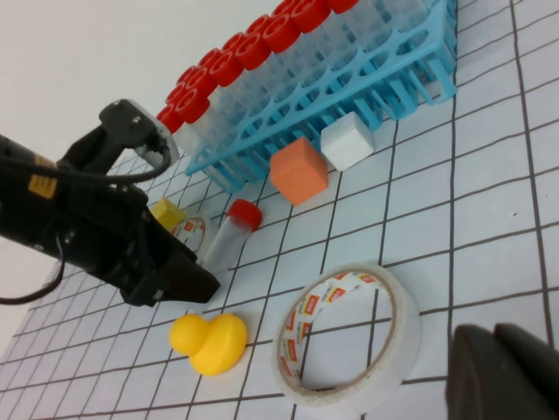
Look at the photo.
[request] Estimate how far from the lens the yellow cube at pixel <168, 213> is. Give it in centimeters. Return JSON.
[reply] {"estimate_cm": 52.6}
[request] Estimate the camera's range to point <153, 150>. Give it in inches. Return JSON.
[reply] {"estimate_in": 13.2}
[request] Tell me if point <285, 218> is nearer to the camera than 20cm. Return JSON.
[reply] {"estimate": false}
